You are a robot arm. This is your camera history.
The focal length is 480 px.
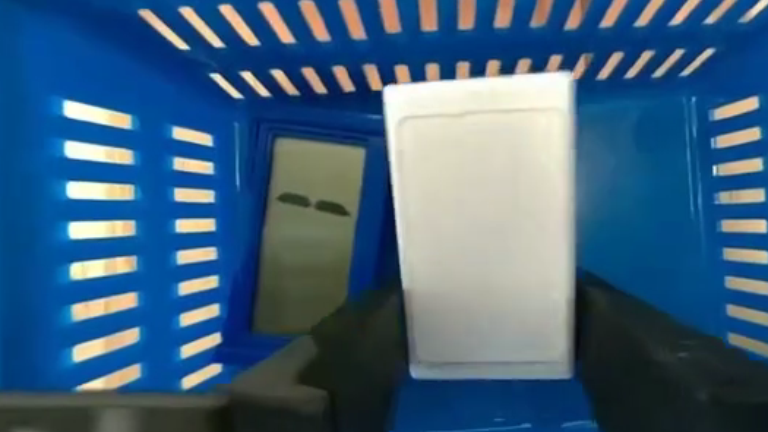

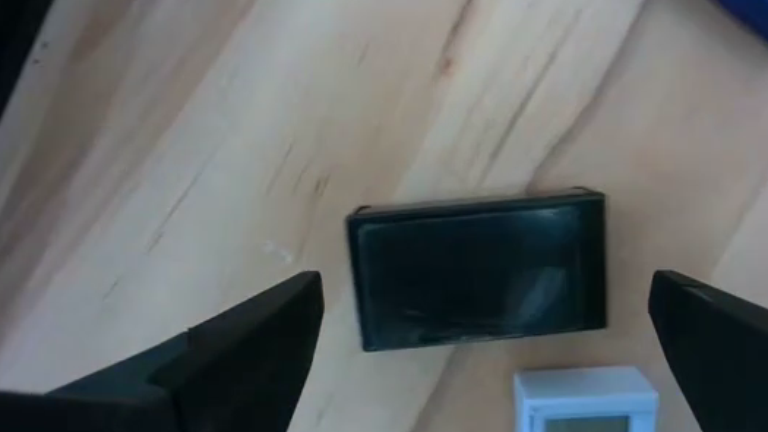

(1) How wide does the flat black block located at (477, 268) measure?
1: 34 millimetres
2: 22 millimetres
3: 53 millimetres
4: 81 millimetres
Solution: 1: 34 millimetres
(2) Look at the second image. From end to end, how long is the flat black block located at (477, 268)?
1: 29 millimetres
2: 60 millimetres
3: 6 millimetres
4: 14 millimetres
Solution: 2: 60 millimetres
